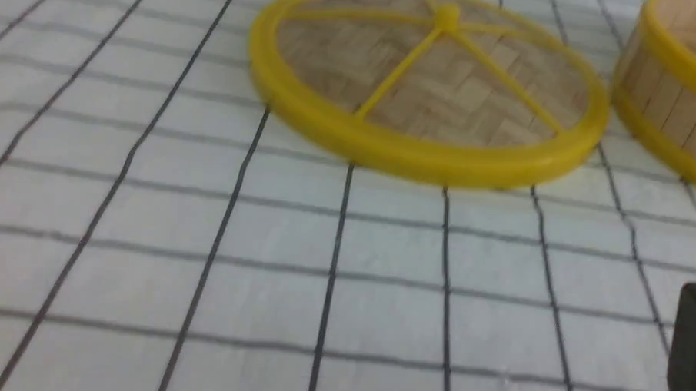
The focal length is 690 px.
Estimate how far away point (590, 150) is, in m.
0.386
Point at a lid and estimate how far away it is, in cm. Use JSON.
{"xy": [440, 74], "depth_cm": 37.1}
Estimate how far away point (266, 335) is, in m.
0.248
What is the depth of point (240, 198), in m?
0.300
